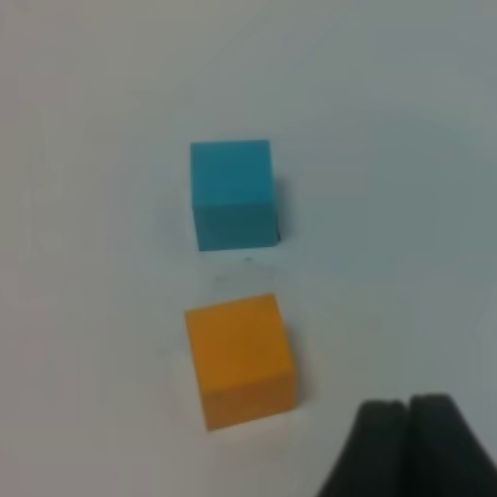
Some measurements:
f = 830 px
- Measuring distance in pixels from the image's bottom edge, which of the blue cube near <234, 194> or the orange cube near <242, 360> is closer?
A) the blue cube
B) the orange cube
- B
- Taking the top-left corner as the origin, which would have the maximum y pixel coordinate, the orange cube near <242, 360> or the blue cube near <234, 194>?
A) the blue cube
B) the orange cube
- B
